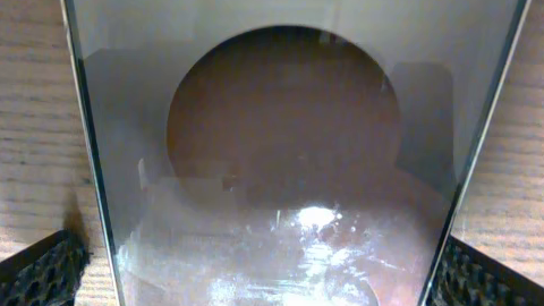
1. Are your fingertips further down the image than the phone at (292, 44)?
yes
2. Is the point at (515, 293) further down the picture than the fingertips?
yes
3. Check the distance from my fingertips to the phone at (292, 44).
about 2.2 in
